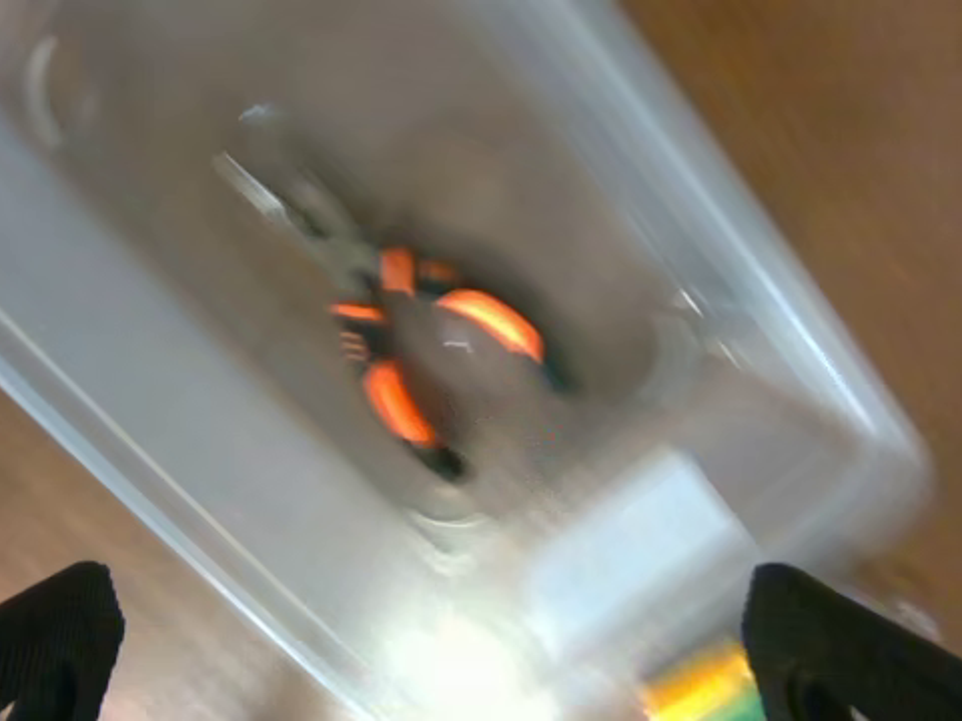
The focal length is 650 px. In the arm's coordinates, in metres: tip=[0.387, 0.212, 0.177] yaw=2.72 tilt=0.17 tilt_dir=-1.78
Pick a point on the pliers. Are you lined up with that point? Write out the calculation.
Pliers: pixel (379, 273)
Going straight down, the gripper lands at: (447, 324)
Gap right in the image: about -0.029 m
Gap up in the image: about 0.022 m
Image right, in the arm's axes = (cos(yaw), sin(yaw)) = (cos(2.72), sin(2.72)) = (-0.912, 0.409)
Image up, in the arm's axes = (-sin(yaw), cos(yaw)) = (-0.409, -0.912)
Move = gap right * image right + gap up * image up = -0.029 * (-0.912, 0.409) + 0.022 * (-0.409, -0.912) = (0.017, -0.032) m
New position = tip + move = (0.387, 0.212) + (0.017, -0.032) = (0.404, 0.180) m
Length of the move = sqrt(0.017^2 + (-0.032)^2) = 0.036 m
Lined up (within 0.02 m)? 0.036 >= 0.02, so no
